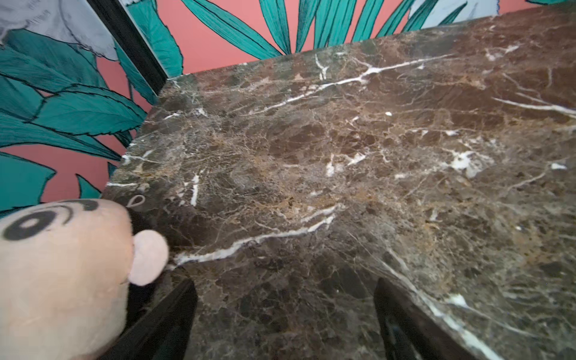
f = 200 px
What's the depth to the plush doll located at (73,256) in cm? Answer in a sentence.
Answer:
The z-distance from the camera to the plush doll located at (73,256) is 11.4cm.
Relative to my fingertips, how far to the side is the plush doll located at (73,256) in cm? Answer in a sentence.
Answer:
Relative to the jaws, the side-to-side position of the plush doll located at (73,256) is 11.7cm to the left.
